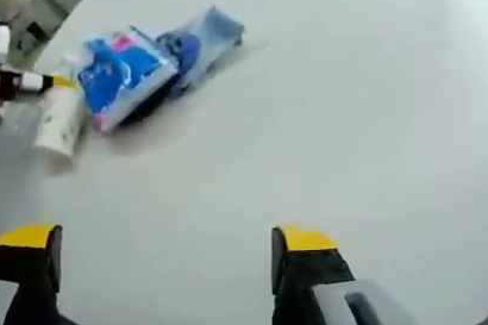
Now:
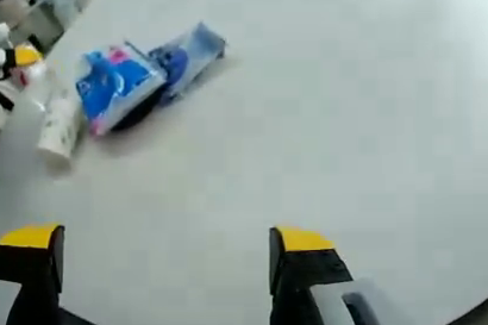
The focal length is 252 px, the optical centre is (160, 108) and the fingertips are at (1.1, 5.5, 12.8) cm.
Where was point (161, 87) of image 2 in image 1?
[172, 78]
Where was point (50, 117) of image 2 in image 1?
[50, 111]
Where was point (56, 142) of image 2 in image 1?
[56, 138]
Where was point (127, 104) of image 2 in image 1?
[135, 97]
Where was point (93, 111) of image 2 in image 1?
[97, 104]
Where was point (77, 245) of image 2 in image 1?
[76, 245]
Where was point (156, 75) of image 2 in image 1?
[167, 64]
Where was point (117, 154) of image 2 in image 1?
[122, 149]
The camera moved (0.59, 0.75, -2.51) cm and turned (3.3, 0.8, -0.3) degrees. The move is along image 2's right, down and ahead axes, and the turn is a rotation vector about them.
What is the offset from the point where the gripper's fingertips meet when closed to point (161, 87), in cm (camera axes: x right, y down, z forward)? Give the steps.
Match in image 1: (172, 78)
Lens distortion: small
With the camera's turn undone = (172, 78) rotated by (-3.3, -0.8, 0.3) degrees = (169, 93)
Parallax in x = 169 - 161 = 8 px, too small to triangulate
Depth by eye ≈ 30.6 cm
Right of the camera = (x - centre x) * depth / focal length = (161 - 160) * 30.6 / 252 = 0.1 cm
Down from the camera = (y - centre y) * depth / focal length = (87 - 108) * 30.6 / 252 = -2.6 cm
From the fingertips = (right, down, depth) - fingertips = (0.1, -2.6, 30.6) - (1.1, 5.5, 12.8) = (-1.0, -8.1, 17.8) cm
Between the fingers? no
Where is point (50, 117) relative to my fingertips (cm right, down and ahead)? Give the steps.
Match in image 1: (50, 111)
Lens distortion: small
With the camera's turn undone = (50, 111) rotated by (-3.3, -0.8, 0.3) degrees = (45, 125)
Parallax in y = 125 - 117 = 8 px, too small to triangulate
Depth by eye ≈ 32.1 cm
Right of the camera ≈ -15.0 cm
Down from the camera ≈ 1.2 cm
From the fingertips = (right, down, depth) - fingertips = (-15.0, 1.2, 32.1) - (1.1, 5.5, 12.8) = (-16.1, -4.3, 19.3) cm
Between the fingers? no
